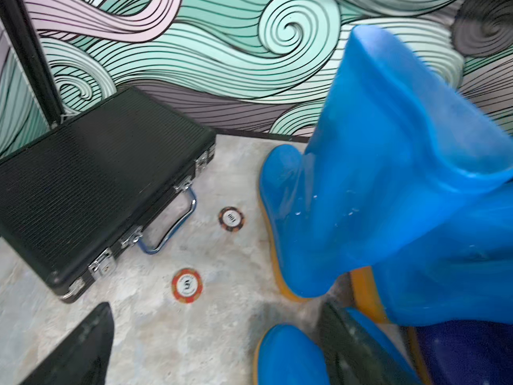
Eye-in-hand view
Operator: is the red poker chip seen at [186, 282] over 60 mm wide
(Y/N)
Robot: N
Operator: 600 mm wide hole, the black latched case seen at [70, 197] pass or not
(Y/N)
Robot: Y
